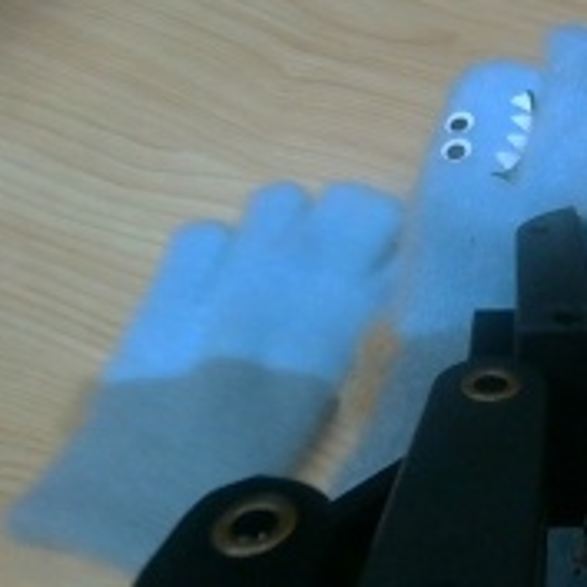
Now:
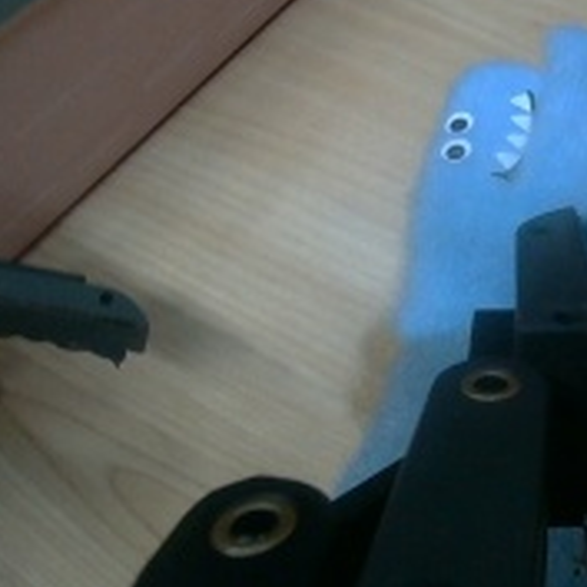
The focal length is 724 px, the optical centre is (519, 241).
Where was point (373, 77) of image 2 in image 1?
[87, 32]
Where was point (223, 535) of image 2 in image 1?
on the gripper
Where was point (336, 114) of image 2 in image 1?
[45, 67]
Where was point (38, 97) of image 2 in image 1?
out of view
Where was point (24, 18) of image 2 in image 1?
out of view
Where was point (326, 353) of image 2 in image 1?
[8, 288]
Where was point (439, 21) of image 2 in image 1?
out of view
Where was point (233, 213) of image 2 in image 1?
out of view
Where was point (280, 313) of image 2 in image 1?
out of view
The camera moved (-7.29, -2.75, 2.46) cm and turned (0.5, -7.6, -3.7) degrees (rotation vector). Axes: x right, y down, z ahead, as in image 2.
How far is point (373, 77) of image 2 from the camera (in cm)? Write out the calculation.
In image 1: (87, 32)
Lens distortion: small
With the camera's turn undone = (87, 32) rotated by (-0.5, 7.6, 3.7) degrees = (222, 29)
Shift in x = 222 − 373 = -151 px
Pixels from centre = 222 − 519 = -297 px
Depth = (focal length × move right − pixels from centre × move ahead) / shift = (724 × (-7.29) − (-297) × 2.46) / (-151) = (-5277.96 − (-730.62)) / (-151) = -4547.34 / (-151) = 30.1 cm
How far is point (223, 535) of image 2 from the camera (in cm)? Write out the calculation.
In image 1: it moves with the camera, so can't triangulate
Depth by eye ≈ 5.5 cm
